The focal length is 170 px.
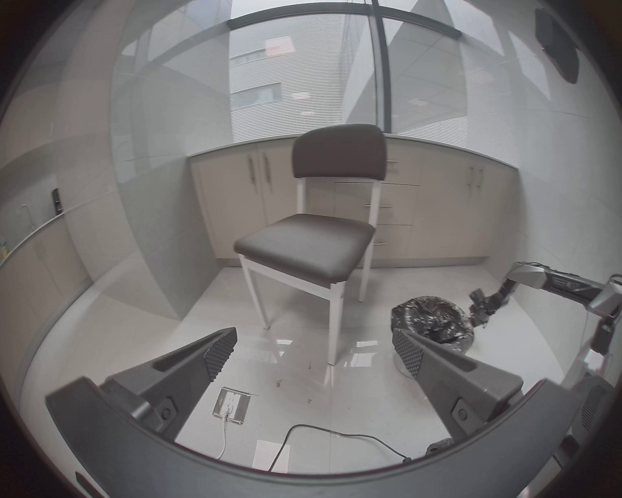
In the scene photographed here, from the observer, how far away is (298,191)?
0.747m

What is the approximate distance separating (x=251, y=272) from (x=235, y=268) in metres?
0.679

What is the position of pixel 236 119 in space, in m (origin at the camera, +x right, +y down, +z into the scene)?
(-0.605, -1.055, 1.076)

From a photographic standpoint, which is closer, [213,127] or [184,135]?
[184,135]

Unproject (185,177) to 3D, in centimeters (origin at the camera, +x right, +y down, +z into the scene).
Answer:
(-68.2, -38.7, 73.2)

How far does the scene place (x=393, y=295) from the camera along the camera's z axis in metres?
0.854

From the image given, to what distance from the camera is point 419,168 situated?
702mm

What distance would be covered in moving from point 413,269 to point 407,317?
720 mm

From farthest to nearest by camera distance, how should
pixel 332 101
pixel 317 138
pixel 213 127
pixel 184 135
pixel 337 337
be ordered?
pixel 332 101 → pixel 213 127 → pixel 184 135 → pixel 317 138 → pixel 337 337

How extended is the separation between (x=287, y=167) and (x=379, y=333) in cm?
88.4

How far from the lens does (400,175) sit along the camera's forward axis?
2.405 ft

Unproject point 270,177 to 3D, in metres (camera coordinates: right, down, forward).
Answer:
(-0.207, -0.361, 0.794)

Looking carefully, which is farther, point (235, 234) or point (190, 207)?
point (235, 234)

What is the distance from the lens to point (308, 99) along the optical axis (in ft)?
3.213

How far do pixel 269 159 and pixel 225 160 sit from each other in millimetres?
240

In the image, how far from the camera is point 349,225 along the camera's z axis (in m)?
0.587

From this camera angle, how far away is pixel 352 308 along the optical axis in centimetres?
80.8

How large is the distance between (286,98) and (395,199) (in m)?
1.087

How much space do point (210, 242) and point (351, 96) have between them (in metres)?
1.432

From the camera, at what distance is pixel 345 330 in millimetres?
698

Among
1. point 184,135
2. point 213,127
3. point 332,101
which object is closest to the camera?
point 184,135

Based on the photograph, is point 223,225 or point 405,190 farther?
point 223,225

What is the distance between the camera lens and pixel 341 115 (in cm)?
102.8
